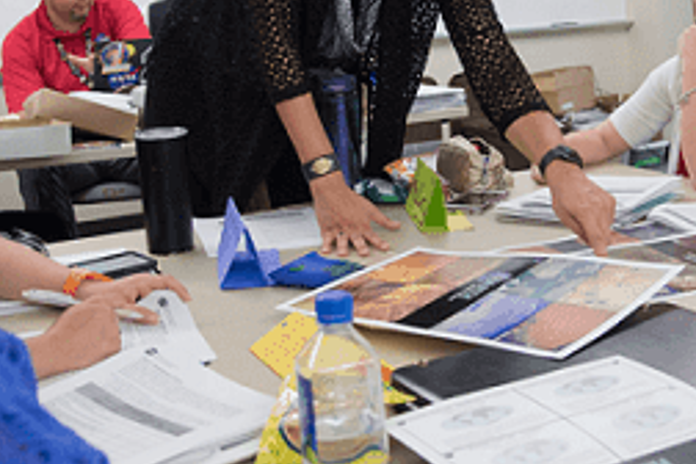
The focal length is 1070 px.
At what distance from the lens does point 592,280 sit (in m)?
1.31

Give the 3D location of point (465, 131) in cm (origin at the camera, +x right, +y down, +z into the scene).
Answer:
(50, -43, 458)

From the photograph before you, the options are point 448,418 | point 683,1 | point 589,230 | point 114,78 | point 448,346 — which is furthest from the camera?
point 683,1

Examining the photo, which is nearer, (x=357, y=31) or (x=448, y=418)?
(x=448, y=418)

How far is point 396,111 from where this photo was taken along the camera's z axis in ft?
6.87

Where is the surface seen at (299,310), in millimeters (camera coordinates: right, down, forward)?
(-57, 98, 1396)

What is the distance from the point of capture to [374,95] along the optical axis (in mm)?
2059

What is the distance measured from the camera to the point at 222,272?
153 centimetres

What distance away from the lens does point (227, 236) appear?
5.00 feet

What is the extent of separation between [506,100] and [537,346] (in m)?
0.93

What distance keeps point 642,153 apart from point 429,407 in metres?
1.88

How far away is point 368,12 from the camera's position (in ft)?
6.57

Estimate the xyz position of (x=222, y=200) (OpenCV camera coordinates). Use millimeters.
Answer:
(-227, -62, 2063)

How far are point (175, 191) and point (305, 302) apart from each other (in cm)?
41

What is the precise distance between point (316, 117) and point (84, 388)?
754mm

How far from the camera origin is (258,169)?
79.3 inches

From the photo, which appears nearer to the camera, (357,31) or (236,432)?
(236,432)

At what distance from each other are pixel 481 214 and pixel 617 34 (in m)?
4.08

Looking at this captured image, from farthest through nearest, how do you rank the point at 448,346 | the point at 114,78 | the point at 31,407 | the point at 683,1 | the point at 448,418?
the point at 683,1 → the point at 114,78 → the point at 448,346 → the point at 448,418 → the point at 31,407

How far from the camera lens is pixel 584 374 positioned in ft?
3.25

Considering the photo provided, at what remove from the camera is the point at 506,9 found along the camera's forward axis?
17.4ft

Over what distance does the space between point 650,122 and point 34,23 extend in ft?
8.63
